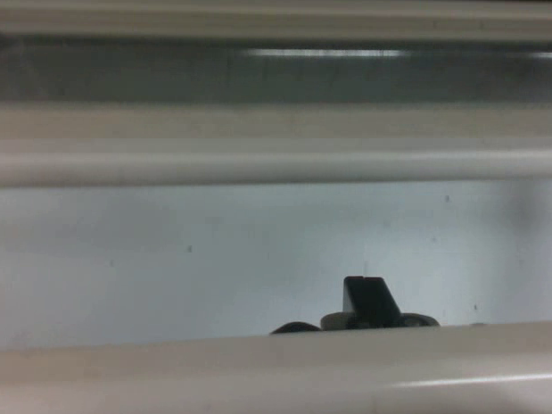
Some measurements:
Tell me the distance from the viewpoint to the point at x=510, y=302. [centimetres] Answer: Its depth is about 30.3 centimetres.
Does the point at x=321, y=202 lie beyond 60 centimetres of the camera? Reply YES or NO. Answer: NO
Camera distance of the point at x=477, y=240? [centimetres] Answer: Approximately 30.6 centimetres.
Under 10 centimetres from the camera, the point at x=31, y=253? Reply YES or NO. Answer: NO
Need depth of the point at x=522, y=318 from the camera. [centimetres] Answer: It's 30.1 centimetres away.
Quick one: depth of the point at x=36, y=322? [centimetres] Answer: Approximately 27.3 centimetres.
